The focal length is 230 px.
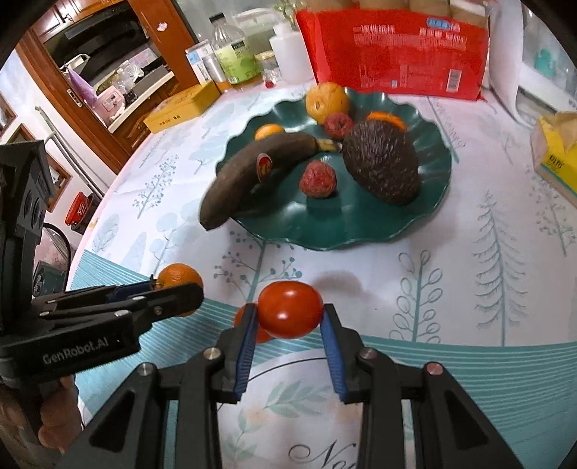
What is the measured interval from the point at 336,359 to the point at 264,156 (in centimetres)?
16.7

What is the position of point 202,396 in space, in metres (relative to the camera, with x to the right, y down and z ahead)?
(-0.027, 0.049, 0.053)

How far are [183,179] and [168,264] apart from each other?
0.13 meters

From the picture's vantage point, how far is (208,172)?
28.0 cm

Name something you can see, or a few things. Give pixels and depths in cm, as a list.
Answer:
- red tomato (289,309): 10.8 cm

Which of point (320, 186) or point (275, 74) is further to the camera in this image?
point (275, 74)

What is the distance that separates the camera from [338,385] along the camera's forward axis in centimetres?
7.1

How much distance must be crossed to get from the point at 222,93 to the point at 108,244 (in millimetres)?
406

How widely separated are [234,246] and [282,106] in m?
0.20

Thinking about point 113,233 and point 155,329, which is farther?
point 113,233

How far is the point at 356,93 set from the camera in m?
0.25

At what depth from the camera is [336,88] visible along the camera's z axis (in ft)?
0.71

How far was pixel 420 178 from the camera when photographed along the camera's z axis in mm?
170

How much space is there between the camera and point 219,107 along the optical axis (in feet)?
1.31

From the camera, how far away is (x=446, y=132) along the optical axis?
0.21m

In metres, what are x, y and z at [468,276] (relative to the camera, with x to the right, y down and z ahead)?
(0.137, 0.029, 0.131)

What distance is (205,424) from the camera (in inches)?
1.68

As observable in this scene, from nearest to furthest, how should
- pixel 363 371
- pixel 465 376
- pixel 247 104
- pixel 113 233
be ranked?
pixel 363 371 → pixel 465 376 → pixel 113 233 → pixel 247 104
